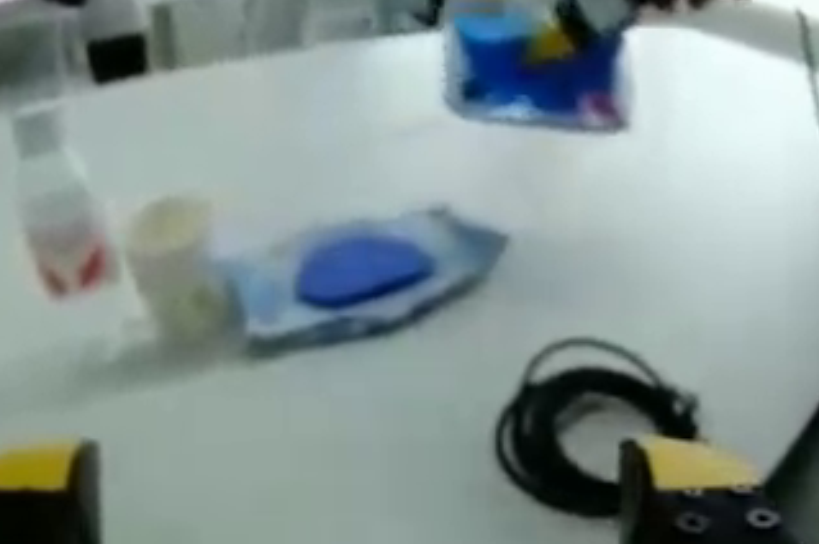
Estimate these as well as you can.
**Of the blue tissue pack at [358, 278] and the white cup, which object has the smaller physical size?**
The white cup.

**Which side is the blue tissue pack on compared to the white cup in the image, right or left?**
Right.

